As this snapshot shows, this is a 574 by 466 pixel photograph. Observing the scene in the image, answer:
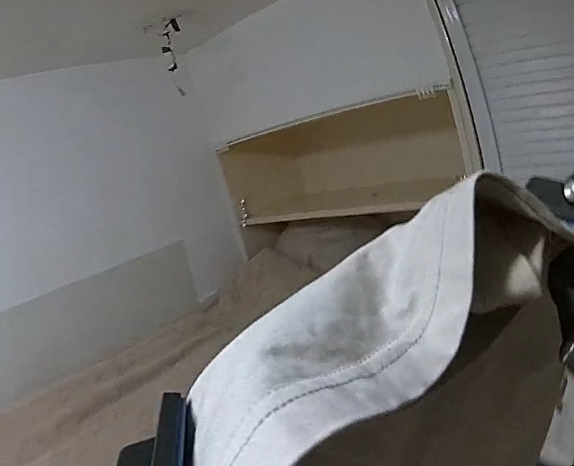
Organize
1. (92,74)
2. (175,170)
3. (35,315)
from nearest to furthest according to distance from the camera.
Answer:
(35,315), (92,74), (175,170)

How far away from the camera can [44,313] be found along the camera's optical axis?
0.98 metres

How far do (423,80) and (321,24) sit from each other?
305 millimetres

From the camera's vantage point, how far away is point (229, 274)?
1.45 m

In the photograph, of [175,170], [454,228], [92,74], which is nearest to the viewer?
[454,228]

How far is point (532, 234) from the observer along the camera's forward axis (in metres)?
0.10

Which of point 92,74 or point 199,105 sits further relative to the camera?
point 199,105

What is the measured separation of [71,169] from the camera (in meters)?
1.08

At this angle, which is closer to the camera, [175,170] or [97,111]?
[97,111]

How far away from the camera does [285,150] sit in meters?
1.64

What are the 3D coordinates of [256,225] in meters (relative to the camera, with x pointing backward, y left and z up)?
(-1.525, 0.102, 0.026)

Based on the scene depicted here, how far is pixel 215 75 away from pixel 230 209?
0.45 m

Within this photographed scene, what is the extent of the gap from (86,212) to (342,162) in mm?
868

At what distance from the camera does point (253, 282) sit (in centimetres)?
131.3

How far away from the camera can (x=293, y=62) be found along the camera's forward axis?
1162mm

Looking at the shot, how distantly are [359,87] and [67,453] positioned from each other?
1.07 meters

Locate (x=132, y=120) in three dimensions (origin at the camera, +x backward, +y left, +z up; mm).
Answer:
(-1233, 440, 341)

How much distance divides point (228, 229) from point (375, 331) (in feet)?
4.55

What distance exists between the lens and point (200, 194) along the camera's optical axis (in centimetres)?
139.1

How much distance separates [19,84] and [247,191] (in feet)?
2.64

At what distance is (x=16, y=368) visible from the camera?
91.0 cm

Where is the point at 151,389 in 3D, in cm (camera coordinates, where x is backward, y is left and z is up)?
(-94.0, 30.2, -35.6)
